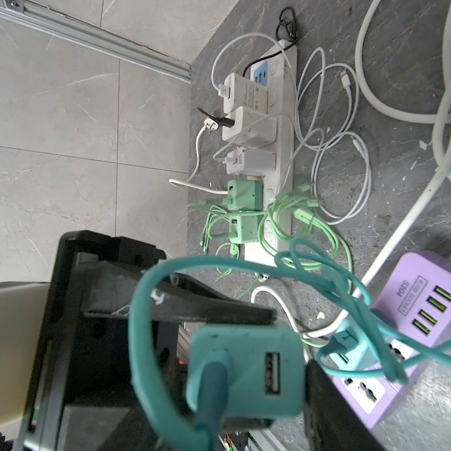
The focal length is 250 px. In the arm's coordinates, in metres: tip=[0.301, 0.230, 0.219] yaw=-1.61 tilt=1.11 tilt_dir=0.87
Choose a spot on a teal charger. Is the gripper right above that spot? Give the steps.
Teal charger: pixel (249, 351)
Spot straight below the gripper: (438, 312)
Offset right in the image: about 0.007 m (as if seen from straight overhead; perspective puts the point's pixel left of the landing spot)
Offset up in the image: about 0.008 m (as if seen from straight overhead; perspective puts the point's pixel below the landing spot)
Image right, in the arm's axes = (cos(yaw), sin(yaw)) = (cos(-1.61), sin(-1.61)) = (-0.039, -0.999)
Image up, in the arm's axes = (-sin(yaw), cos(yaw)) = (0.999, -0.039)
Move = offset right * image right + offset up * image up = 0.007 * (-0.039, -0.999) + 0.008 * (0.999, -0.039) = (0.008, -0.007) m
Target = tip + move = (0.301, 0.230) + (0.008, -0.007) = (0.309, 0.223) m
Length of the move = sqrt(0.008^2 + (-0.007)^2) = 0.011 m
Lined up (within 0.02 m)? 0.011 < 0.02, so yes
